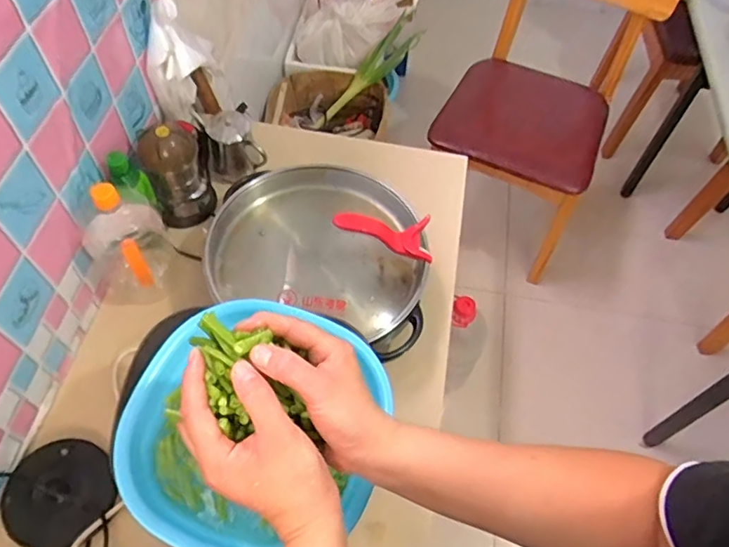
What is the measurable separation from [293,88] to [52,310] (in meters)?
1.447

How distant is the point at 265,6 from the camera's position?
193.7 cm

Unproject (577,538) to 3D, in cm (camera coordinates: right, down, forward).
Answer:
(14.7, 18.3, 38.8)

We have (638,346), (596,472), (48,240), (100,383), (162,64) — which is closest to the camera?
(596,472)

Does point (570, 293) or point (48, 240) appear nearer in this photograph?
point (48, 240)

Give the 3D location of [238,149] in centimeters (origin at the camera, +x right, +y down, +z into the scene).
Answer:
(-25.4, -24.9, 111.6)

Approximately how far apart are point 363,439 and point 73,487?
2.082 ft

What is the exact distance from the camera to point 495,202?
75.41 inches

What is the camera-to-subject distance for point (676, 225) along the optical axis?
2030 mm

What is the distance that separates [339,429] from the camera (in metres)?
0.379

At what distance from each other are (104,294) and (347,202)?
18.53 inches

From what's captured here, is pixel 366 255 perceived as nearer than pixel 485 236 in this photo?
Yes

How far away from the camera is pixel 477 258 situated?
2038mm

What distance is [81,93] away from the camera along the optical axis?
827 mm

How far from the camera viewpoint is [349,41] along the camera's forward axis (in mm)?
2063

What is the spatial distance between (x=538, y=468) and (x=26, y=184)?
0.720 meters

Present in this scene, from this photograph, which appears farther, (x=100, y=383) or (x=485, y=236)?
(x=485, y=236)

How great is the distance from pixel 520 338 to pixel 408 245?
120.2cm

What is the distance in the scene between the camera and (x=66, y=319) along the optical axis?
889mm

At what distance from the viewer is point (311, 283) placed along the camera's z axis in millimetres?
1004

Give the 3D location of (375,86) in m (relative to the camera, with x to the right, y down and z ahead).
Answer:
(0.038, -0.692, 2.064)

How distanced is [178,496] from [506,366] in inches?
63.61

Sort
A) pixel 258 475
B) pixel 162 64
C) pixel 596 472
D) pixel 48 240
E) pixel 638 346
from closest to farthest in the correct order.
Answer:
pixel 258 475, pixel 596 472, pixel 48 240, pixel 162 64, pixel 638 346
